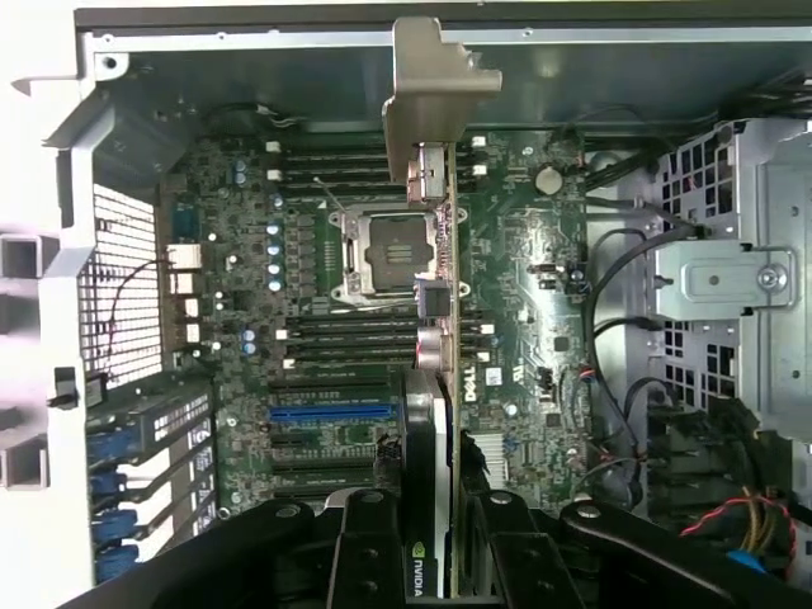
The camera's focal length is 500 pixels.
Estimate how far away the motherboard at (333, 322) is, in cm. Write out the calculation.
True size ≈ 28.5 cm
Edge pixels: (196, 325), (578, 318)
Apparent size = √((578 - 196)² + (325 - 318)²) = 382 px
Distance from the camera = focal length × true size / apparent size = 500 × 28.5 / 382 = 37.3 cm
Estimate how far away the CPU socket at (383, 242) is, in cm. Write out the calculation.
True size ≈ 7.3 cm
Edge pixels: (382, 203), (385, 302)
Apparent size = √((385 - 382)² + (302 - 203)²) = 99 px
Distance from the camera = focal length × true size / apparent size = 500 × 7.3 / 99 = 36.9 cm
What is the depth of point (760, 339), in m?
0.304
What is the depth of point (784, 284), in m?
0.302
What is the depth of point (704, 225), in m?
0.323
